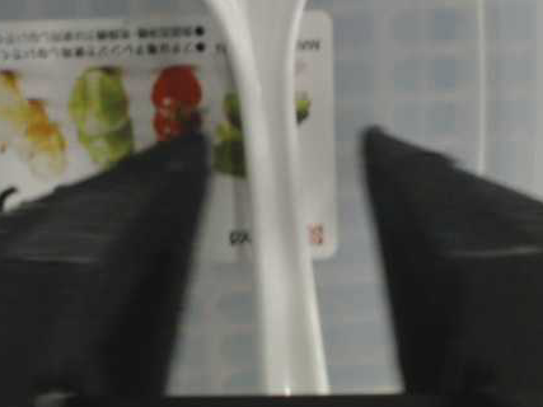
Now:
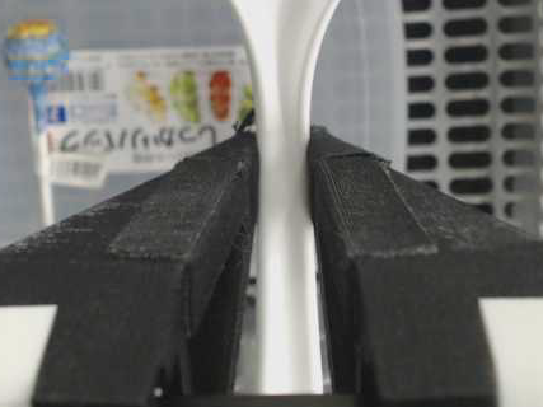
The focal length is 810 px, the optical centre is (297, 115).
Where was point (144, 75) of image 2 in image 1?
[15, 78]
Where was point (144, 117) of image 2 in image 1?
[19, 165]
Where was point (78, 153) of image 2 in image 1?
out of view
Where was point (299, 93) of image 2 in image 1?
moved
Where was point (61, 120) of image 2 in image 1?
out of view
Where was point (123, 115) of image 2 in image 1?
out of view
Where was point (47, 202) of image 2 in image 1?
out of view
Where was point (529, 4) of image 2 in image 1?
out of view
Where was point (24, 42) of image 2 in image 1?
out of view
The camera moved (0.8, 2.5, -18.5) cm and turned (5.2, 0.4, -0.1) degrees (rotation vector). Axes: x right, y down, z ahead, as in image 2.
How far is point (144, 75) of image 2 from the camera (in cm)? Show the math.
Same point in image 1: (15, 78)
Lens distortion: small
Without the rotation = (15, 78) rotated by (-5.2, -0.4, 0.1) degrees = (9, 151)
Parallax in x = 9 − 144 = -135 px
Pixels from centre = 9 − 297 = -288 px
Depth = (focal length × move right − pixels from centre × move ahead) / parallax = (810 × 0.8 − (-288) × (-18.5)) / (-135) = (648 − 5328) / (-135) = -4680 / (-135) = 34.7 cm
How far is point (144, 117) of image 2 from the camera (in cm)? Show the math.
Same point in image 1: (19, 165)
Lens distortion: small
Without the rotation = (19, 165) rotated by (-5.2, -0.4, 0.1) degrees = (10, 239)
Parallax in x = 10 − 144 = -134 px
Pixels from centre = 10 − 297 = -287 px
Depth = (focal length × move right − pixels from centre × move ahead) / parallax = (810 × 0.8 − (-287) × (-18.5)) / (-134) = (648 − 5309.5) / (-134) = -4661.5 / (-134) = 34.8 cm
